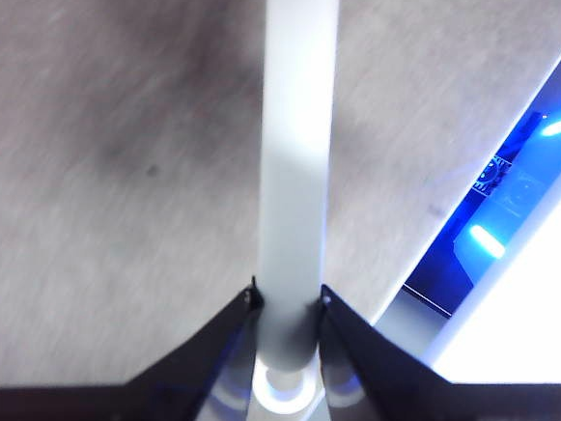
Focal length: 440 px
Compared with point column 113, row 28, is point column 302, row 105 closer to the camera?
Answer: yep
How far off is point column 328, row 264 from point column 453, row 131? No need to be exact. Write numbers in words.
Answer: ten centimetres
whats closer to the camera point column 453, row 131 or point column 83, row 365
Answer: point column 453, row 131
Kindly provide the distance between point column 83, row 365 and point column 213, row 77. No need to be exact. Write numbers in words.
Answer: nineteen centimetres
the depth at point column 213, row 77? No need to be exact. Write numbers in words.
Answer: twenty-four centimetres
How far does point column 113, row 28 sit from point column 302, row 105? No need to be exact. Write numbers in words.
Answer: eighteen centimetres
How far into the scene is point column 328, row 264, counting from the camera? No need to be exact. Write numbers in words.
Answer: twenty-four centimetres
